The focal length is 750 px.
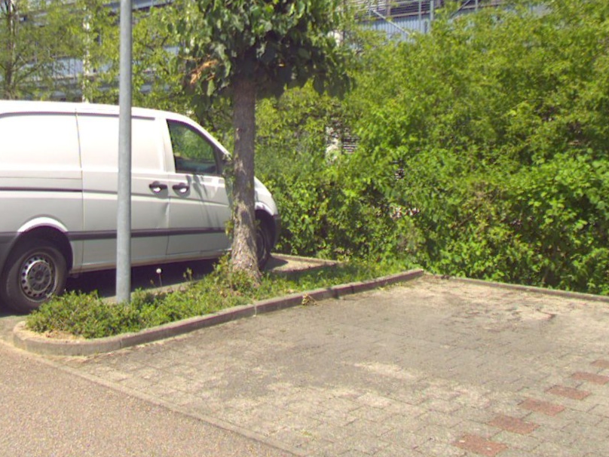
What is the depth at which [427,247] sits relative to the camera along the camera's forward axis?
9428 millimetres

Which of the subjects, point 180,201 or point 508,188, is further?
point 508,188

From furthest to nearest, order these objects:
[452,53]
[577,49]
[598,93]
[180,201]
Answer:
[452,53], [577,49], [598,93], [180,201]

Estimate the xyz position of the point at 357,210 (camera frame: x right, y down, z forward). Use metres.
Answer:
(0.61, -0.23, 9.64)

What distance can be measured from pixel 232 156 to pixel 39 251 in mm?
3021

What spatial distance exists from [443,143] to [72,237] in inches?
239

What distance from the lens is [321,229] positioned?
10204 millimetres

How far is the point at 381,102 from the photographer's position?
11.3 metres

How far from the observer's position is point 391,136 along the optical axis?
36.4 ft

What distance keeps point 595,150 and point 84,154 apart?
244 inches

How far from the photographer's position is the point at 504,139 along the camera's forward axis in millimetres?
9996

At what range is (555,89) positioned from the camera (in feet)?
30.6

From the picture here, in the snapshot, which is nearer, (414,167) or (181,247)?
(181,247)

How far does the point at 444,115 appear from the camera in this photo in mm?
11081

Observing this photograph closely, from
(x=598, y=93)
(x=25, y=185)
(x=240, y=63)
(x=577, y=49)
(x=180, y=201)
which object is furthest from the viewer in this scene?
(x=577, y=49)

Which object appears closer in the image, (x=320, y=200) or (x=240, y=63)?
(x=240, y=63)

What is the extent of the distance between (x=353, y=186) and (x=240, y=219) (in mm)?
1718

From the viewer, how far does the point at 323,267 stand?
29.6ft

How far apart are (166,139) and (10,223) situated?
85.0 inches

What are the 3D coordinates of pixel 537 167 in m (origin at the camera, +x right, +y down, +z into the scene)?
(2.59, -0.72, 9.40)

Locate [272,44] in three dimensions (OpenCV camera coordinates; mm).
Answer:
(-275, -1573, 6604)

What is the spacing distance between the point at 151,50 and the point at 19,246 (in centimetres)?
858

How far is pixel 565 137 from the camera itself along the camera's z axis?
9.16m
